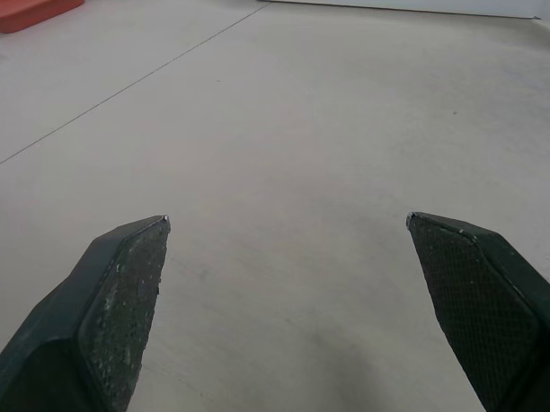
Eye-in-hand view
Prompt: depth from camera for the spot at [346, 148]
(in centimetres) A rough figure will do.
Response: 19 centimetres

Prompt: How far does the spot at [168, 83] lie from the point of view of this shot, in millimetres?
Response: 252 millimetres

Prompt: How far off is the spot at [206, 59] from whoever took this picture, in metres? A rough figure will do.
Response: 0.27 metres

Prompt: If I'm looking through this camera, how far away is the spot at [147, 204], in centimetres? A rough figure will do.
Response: 17 centimetres

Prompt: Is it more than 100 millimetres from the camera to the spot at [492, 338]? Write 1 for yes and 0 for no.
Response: 0

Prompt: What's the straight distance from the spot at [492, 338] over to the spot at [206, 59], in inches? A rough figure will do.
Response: 10 inches

